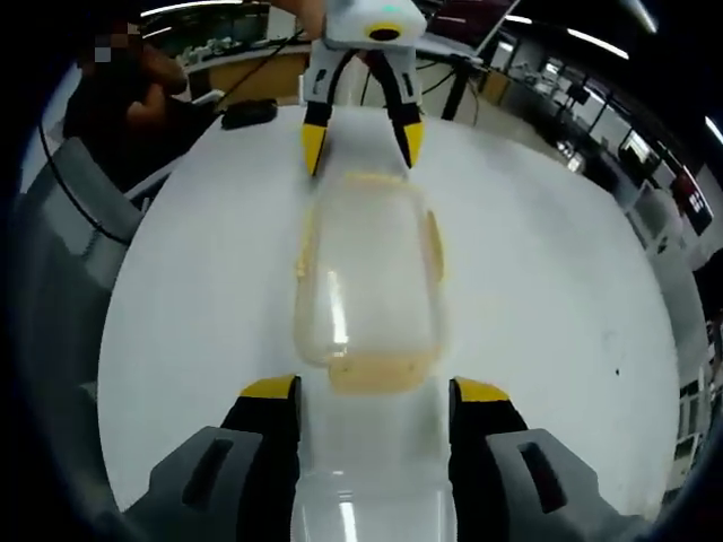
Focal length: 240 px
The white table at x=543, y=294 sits 20.4 centimetres from the camera.
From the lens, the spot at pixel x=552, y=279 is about 21.7 centimetres away.
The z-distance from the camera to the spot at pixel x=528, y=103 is 284.9 centimetres.
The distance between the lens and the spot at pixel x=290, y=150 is 26.1 centimetres.
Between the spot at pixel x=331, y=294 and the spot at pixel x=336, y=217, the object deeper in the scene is the spot at pixel x=336, y=217.
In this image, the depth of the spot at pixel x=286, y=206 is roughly 21.1 centimetres.
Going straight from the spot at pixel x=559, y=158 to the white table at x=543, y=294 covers 419.9 centimetres.
